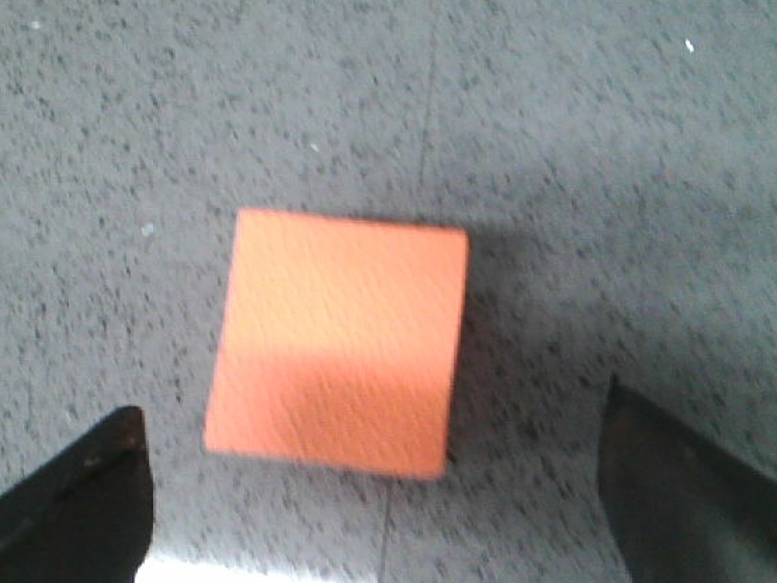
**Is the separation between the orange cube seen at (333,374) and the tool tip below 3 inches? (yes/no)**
Yes

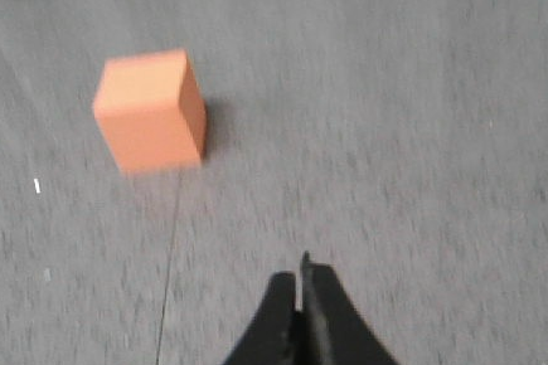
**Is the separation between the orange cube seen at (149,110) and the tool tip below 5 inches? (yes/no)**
No

